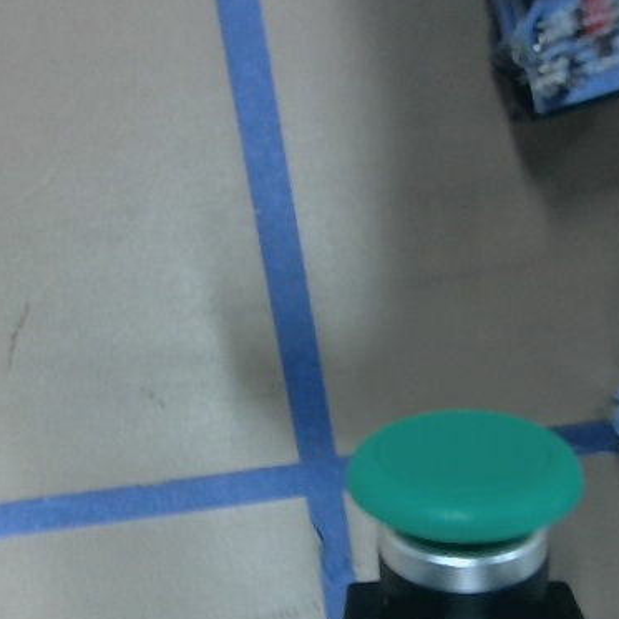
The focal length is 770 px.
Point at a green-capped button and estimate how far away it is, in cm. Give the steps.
Location: (455, 475)
Endpoints: (349, 477), (581, 477)
Span in the image = 581 − 349 = 232 px
Actual span ≈ 4.6 cm
Depth = focal length × actual span ÷ span in the image = 770 × 4.6 ÷ 232 = 15.3 cm
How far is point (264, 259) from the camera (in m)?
0.195
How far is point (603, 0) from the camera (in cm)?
15.7
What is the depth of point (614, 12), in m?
0.158
